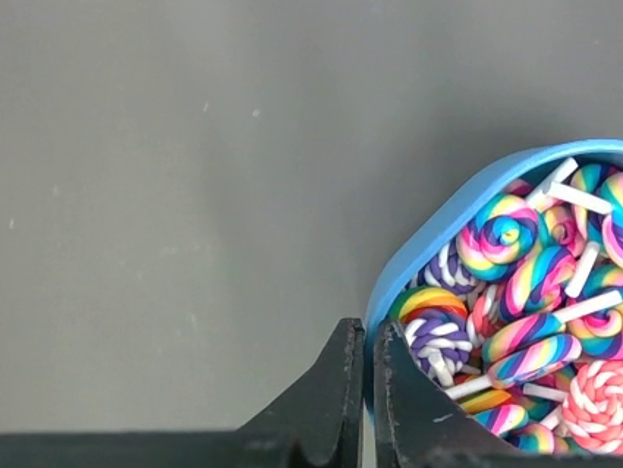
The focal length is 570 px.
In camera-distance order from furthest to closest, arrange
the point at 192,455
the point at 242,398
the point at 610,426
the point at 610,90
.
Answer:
1. the point at 242,398
2. the point at 610,90
3. the point at 610,426
4. the point at 192,455

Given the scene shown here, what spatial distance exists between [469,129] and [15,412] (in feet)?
0.565

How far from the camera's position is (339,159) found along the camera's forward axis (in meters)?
0.175

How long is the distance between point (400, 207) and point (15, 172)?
4.63 inches

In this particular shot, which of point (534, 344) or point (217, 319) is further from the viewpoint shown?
point (217, 319)

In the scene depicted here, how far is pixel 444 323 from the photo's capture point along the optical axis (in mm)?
151

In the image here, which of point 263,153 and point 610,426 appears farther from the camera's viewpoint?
point 263,153

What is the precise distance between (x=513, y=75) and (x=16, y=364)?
18.1 centimetres

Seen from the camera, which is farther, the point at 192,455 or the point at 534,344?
the point at 534,344

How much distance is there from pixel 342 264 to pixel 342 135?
0.129 feet

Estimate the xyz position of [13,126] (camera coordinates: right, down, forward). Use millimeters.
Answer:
(-88, -32, 181)

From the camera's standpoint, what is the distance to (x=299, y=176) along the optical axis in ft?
0.578

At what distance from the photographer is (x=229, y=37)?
0.172 m

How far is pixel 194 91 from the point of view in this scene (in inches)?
6.89

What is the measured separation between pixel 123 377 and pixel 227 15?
0.384 feet

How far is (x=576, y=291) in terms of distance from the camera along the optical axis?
0.473 ft

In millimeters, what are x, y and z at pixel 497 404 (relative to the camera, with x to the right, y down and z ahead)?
(50, 45, 147)

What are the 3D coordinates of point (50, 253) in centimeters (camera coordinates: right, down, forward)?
(-8.1, 0.6, 18.5)

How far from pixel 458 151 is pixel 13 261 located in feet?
0.465

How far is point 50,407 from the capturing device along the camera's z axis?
19.3cm

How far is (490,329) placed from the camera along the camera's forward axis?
151 millimetres

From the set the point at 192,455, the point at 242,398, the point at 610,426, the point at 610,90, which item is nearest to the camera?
the point at 192,455

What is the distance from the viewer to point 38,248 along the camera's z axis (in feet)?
0.608
